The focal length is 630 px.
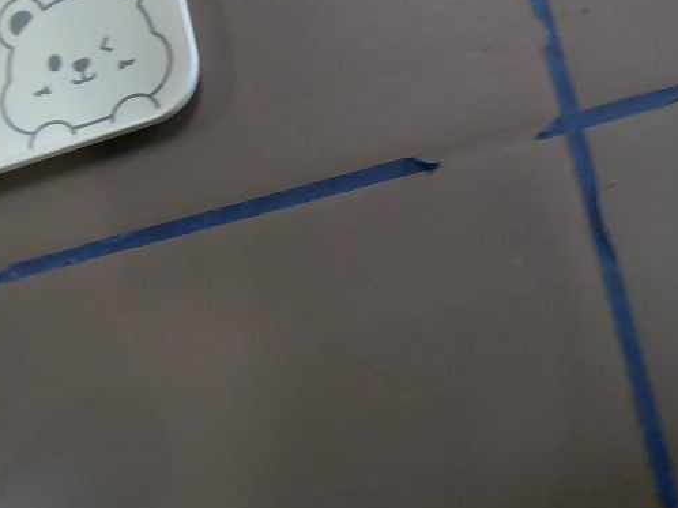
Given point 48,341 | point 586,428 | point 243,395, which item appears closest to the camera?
point 586,428

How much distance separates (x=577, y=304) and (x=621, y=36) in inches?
5.74

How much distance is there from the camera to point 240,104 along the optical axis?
1.203 ft

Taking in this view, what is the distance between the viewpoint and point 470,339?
33.4 centimetres

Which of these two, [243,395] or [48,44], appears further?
[48,44]

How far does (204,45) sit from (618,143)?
0.241 metres

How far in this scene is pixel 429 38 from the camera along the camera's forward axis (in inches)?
13.76

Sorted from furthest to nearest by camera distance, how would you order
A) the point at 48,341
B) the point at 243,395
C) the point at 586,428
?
the point at 48,341 → the point at 243,395 → the point at 586,428

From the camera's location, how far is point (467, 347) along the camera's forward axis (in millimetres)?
334

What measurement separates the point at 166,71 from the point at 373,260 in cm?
16.7

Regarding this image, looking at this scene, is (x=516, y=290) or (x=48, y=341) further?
(x=48, y=341)

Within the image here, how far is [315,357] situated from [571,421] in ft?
0.453

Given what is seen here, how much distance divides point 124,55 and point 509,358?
0.285 metres

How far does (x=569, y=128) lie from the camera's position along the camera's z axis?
0.332m

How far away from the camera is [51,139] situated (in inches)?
15.15

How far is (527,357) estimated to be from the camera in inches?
12.90

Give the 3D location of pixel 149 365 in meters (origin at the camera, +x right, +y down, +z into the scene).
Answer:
(-0.108, 0.064, 0.365)

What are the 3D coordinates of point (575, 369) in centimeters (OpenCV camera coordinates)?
(12.2, 6.0, 32.3)

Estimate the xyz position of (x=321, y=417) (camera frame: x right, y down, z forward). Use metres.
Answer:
(-0.009, 0.089, 0.345)

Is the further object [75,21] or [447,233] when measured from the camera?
[75,21]

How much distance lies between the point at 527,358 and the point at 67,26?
1.099 ft

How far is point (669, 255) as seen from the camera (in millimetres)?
319

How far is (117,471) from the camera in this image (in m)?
0.363
